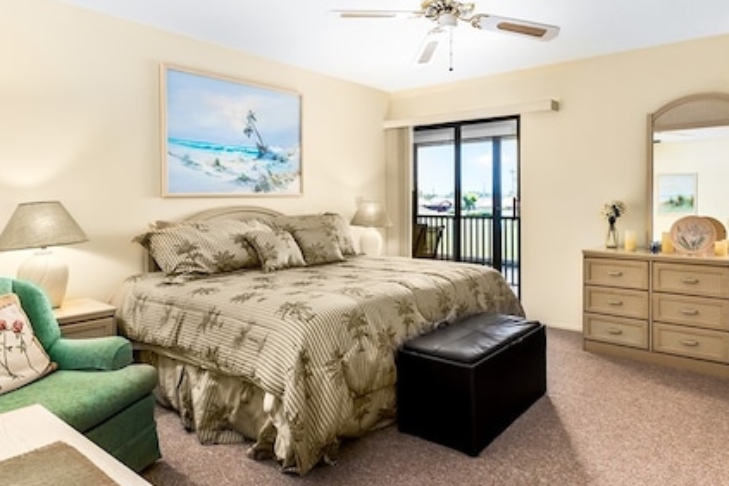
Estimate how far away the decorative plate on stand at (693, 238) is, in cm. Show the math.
Opposite edges: (668, 235), (717, 235)
Physical size ≈ 36.3 cm
Apparent size = 717 - 668 = 49 px
Focal length ≈ 480 px
Distance from the camera = focal length * physical size / apparent size = 480 * 36.3 / 49 = 355.6 cm
